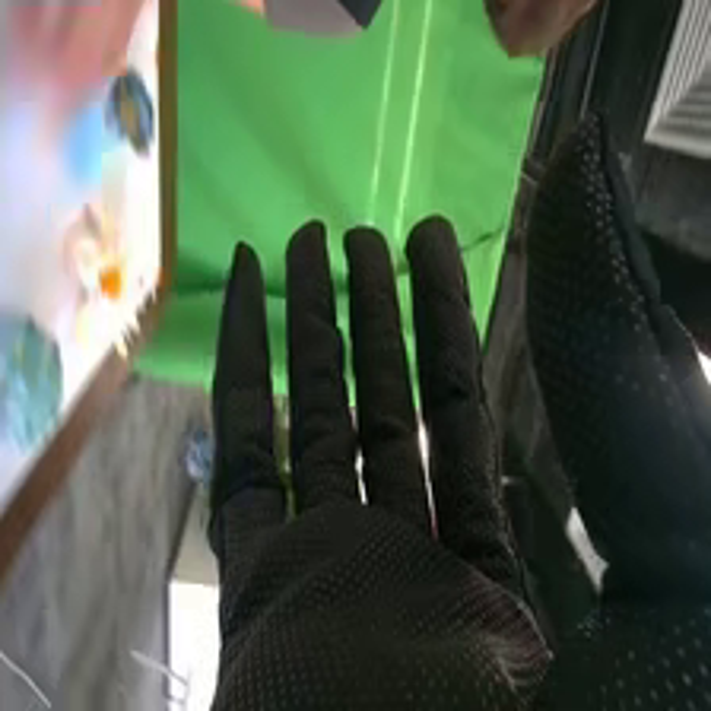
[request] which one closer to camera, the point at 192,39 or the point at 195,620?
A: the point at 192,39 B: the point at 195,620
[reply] A
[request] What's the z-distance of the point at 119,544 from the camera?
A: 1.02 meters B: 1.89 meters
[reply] B
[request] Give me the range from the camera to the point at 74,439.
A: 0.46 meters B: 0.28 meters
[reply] B
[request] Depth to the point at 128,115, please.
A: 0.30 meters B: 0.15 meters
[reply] A
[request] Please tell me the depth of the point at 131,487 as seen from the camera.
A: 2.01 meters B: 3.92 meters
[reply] A
